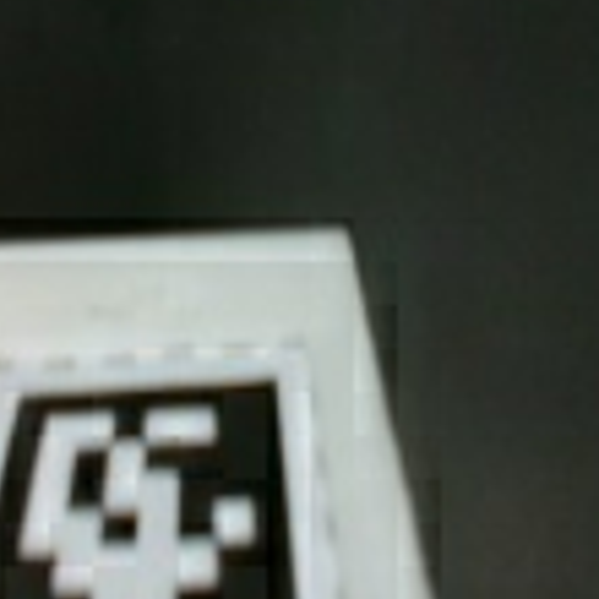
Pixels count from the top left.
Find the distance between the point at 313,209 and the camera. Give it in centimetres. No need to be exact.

13 cm

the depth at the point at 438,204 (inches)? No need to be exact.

5 in

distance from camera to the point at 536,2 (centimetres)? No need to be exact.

13 cm

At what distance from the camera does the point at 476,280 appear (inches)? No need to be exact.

5 in

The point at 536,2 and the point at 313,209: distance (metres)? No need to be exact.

0.04 m

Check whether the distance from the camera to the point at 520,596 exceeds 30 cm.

no

